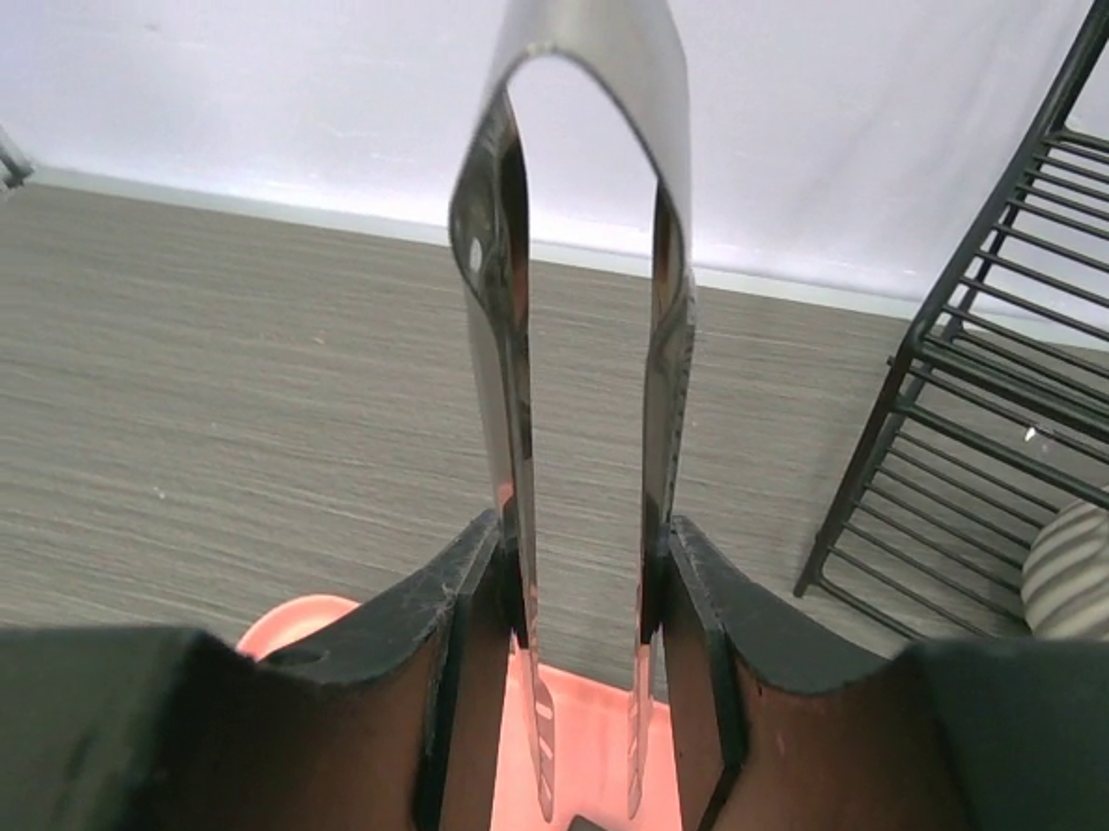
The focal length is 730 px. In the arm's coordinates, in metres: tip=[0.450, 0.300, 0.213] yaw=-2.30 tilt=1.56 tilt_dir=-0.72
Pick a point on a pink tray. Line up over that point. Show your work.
Pink tray: pixel (590, 710)
Where the gripper would land: (613, 785)
Error right in the image ≈ -0.009 m
Error up in the image ≈ 0.030 m
Image right, in the arm's axes = (cos(yaw), sin(yaw)) = (cos(-2.30), sin(-2.30)) = (-0.666, -0.746)
Image up, in the arm's axes = (-sin(yaw), cos(yaw)) = (0.746, -0.666)
Move = error right * image right + error up * image up = -0.009 * (-0.666, -0.746) + 0.030 * (0.746, -0.666) = (0.028, -0.013) m
Target = tip + move = (0.450, 0.300) + (0.028, -0.013) = (0.478, 0.287) m
Length of the move = sqrt(0.028^2 + (-0.013)^2) = 0.031 m
Lined up before moving (within 0.02 m)? 0.031 >= 0.02, so no
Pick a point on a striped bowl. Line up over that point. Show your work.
Striped bowl: pixel (1102, 577)
Where the gripper would land: (613, 785)
Error right in the image ≈ 0.175 m
Error up in the image ≈ 0.047 m
Image right, in the arm's axes = (cos(yaw), sin(yaw)) = (cos(-2.30), sin(-2.30)) = (-0.666, -0.746)
Image up, in the arm's axes = (-sin(yaw), cos(yaw)) = (0.746, -0.666)
Move = error right * image right + error up * image up = 0.175 * (-0.666, -0.746) + 0.047 * (0.746, -0.666) = (-0.081, -0.162) m
Target = tip + move = (0.450, 0.300) + (-0.081, -0.162) = (0.369, 0.138) m
Length of the move = sqrt((-0.081)^2 + (-0.162)^2) = 0.181 m
Lined up before moving (within 0.02 m)? 0.181 >= 0.02, so no
